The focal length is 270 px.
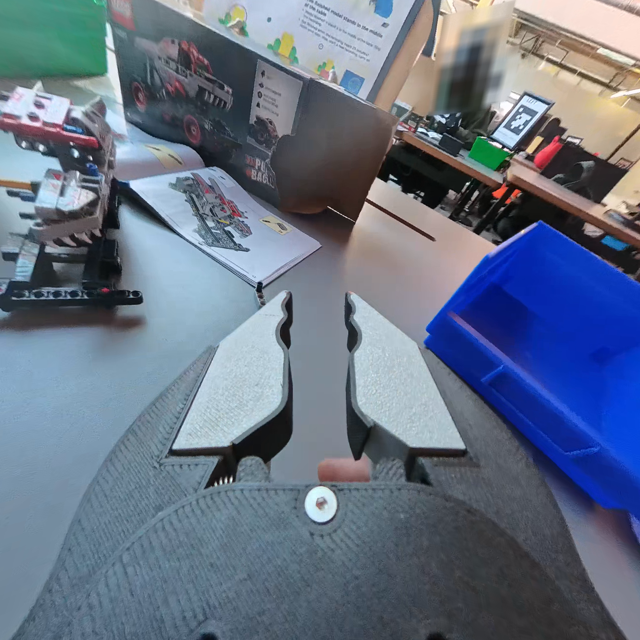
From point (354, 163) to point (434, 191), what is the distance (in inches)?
65.42

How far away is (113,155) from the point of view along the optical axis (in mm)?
206

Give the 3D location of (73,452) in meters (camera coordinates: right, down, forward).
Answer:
(-0.121, 0.065, 0.132)

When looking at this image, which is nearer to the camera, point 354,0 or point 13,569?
point 13,569

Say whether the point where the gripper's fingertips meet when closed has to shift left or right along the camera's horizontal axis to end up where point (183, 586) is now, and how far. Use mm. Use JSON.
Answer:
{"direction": "left", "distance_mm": 20}

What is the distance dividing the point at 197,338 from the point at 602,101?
6871 millimetres

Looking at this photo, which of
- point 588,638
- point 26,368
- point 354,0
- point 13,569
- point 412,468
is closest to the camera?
point 588,638

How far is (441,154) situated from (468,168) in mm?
155

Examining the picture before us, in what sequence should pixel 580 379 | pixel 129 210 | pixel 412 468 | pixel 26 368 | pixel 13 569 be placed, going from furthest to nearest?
pixel 580 379 → pixel 129 210 → pixel 26 368 → pixel 13 569 → pixel 412 468

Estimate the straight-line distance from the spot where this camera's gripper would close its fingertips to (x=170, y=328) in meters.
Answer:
0.12

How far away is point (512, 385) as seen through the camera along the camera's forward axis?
21.2 centimetres

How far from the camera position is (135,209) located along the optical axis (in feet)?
0.88

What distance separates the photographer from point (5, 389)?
0.457ft

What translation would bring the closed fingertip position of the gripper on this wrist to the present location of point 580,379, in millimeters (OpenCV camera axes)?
(326, 88, 183)

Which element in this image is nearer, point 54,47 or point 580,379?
point 580,379

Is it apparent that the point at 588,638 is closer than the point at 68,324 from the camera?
Yes

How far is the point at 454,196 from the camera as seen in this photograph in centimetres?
353.9

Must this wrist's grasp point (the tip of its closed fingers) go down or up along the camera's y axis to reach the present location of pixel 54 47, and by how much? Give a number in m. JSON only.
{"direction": "up", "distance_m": 0.380}

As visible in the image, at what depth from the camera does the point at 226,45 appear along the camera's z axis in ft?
0.92

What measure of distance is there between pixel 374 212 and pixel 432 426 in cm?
46.5

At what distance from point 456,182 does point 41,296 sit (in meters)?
1.77

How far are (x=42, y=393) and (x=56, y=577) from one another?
0.473 feet

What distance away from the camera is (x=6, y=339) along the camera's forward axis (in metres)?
0.15

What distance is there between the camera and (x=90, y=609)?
0.125 feet

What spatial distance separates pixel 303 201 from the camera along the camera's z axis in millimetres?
367

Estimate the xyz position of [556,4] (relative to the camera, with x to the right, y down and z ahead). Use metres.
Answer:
(3.597, -4.786, 4.078)

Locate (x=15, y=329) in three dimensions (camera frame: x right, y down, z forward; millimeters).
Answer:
(-180, 6, 159)
